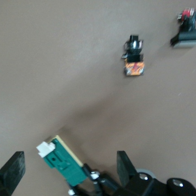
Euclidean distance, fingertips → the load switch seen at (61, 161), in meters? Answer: 0.198
